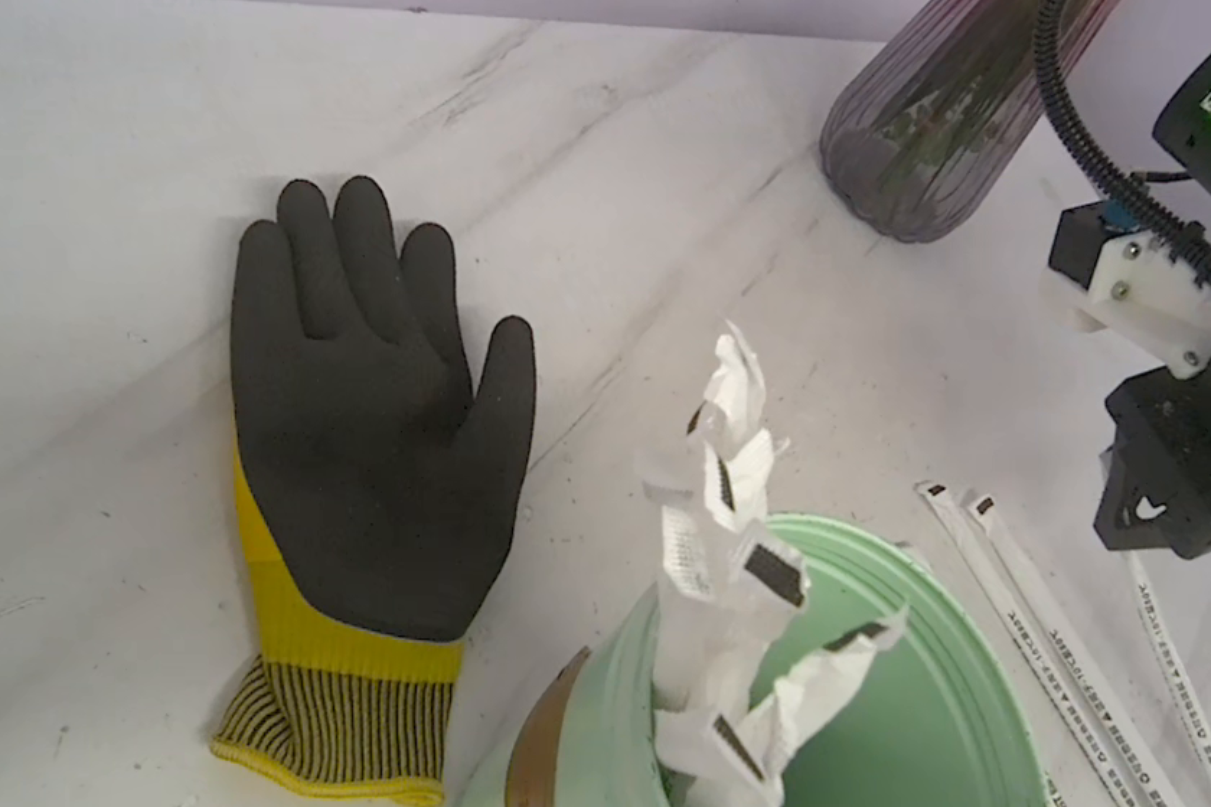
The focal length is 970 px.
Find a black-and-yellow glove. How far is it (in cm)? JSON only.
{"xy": [378, 457], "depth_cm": 36.4}
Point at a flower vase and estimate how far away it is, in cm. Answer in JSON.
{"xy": [934, 114], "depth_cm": 53.4}
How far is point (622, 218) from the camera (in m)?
0.502
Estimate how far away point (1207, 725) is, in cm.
50.0
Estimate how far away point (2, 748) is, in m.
0.288
